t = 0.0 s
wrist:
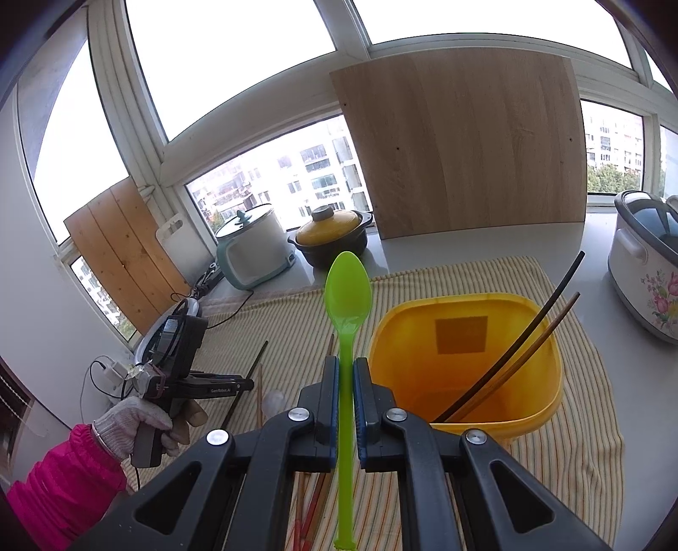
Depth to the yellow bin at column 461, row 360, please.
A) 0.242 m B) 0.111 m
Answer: A
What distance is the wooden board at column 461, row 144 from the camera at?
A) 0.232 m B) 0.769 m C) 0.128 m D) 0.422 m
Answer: D
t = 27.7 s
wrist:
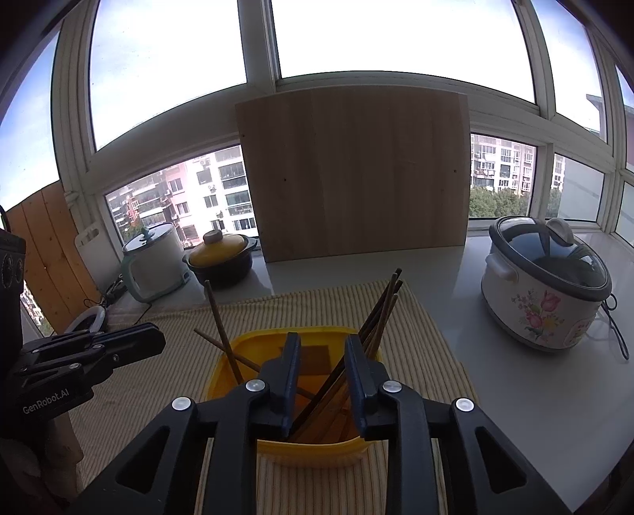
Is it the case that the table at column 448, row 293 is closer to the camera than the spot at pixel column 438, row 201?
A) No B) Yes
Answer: B
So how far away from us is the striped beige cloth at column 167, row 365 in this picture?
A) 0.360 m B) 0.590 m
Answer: A
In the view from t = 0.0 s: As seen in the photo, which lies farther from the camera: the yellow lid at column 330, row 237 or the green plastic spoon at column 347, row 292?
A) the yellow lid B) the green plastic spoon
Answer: A
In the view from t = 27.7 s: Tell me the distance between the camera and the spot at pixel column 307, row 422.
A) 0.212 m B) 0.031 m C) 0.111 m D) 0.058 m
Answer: A
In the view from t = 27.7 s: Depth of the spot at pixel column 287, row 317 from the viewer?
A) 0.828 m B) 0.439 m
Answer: B
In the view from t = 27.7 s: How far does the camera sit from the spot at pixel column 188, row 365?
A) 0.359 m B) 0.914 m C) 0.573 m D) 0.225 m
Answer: A
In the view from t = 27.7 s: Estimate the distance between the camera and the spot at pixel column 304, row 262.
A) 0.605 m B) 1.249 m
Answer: A
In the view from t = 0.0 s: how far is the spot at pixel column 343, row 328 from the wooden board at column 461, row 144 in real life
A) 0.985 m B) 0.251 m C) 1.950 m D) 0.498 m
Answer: D
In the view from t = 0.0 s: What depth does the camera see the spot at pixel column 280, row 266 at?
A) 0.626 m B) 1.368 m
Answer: A
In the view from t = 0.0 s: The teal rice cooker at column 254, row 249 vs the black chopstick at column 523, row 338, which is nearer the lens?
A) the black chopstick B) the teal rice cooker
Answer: A
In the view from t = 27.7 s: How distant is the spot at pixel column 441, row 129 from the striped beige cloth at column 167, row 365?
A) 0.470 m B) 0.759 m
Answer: B
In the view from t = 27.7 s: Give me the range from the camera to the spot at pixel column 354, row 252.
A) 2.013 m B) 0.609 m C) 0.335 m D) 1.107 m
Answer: B
